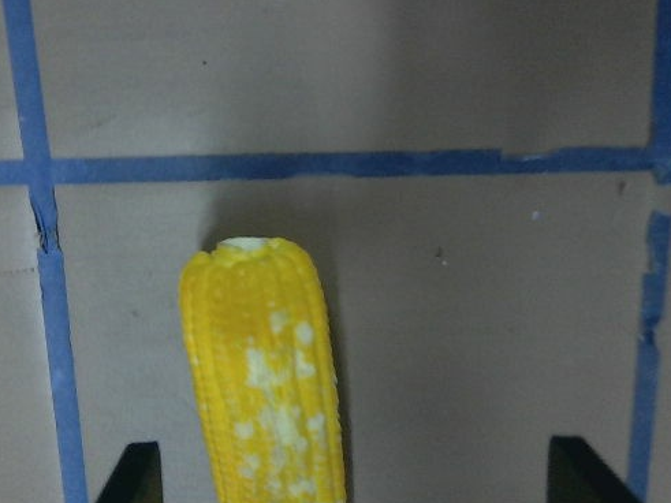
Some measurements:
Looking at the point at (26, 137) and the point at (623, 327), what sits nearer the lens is the point at (26, 137).
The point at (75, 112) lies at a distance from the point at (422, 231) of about 5.3 in.
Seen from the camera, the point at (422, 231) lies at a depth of 9.5 in.
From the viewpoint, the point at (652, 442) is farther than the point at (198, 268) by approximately 2.2 in.
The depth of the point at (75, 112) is 8.6 in.
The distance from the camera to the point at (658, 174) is 9.5 in.
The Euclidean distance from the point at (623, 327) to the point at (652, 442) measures 2.2 in.
